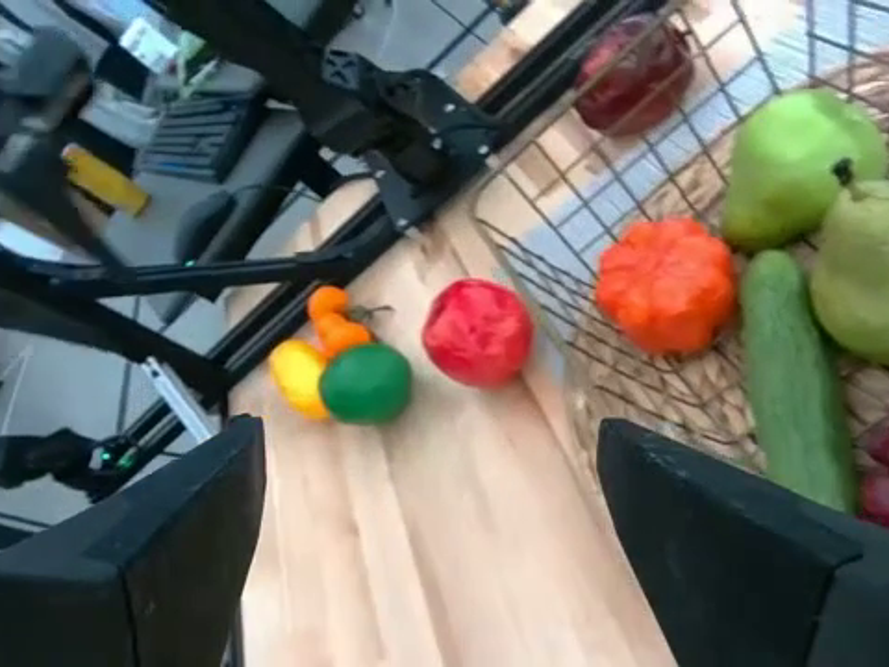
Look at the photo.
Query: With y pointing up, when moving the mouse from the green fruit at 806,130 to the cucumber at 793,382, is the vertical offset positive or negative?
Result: negative
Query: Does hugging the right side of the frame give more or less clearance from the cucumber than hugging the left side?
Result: less
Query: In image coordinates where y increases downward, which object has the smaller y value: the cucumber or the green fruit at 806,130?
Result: the green fruit
